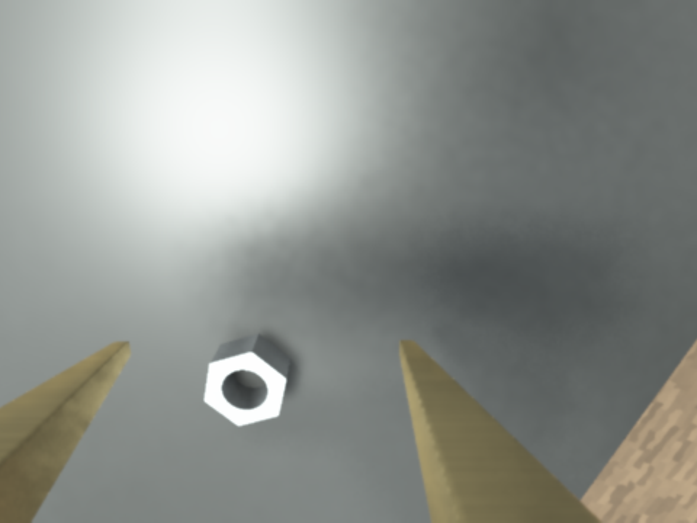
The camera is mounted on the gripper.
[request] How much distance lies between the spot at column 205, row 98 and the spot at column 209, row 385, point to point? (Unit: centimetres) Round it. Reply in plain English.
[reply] About 12 centimeters.
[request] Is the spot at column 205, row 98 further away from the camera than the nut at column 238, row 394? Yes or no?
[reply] no
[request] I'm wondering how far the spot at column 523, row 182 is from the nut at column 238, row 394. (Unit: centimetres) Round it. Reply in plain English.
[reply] Around 15 centimeters.
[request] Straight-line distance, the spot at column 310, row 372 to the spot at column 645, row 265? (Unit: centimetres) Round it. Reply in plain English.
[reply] approx 15 centimeters
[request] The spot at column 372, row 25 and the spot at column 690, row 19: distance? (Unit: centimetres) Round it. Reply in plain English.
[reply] 11 centimeters or so.
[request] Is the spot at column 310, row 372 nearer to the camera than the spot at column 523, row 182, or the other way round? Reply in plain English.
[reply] Looks like the spot at column 523, row 182.
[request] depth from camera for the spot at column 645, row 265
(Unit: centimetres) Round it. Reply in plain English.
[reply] I'd estimate 20 centimeters.
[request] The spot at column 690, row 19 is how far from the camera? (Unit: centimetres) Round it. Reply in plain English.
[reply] Depth: 17 centimeters.
